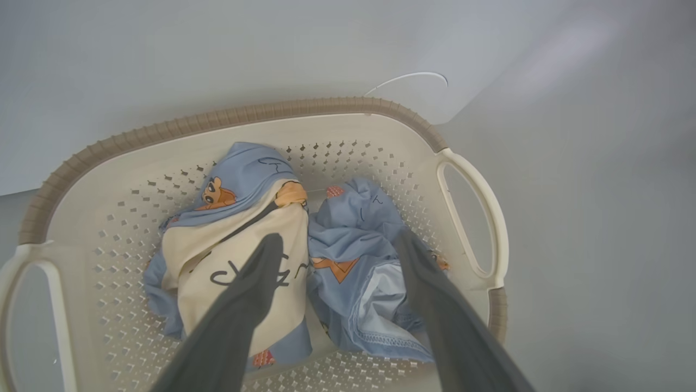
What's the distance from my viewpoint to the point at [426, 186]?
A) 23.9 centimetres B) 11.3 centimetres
A
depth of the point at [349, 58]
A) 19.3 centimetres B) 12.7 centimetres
A
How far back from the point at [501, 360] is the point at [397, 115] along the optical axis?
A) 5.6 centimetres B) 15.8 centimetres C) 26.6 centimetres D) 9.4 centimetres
B
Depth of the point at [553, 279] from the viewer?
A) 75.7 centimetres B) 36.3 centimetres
B
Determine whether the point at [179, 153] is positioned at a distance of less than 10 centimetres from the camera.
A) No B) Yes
A
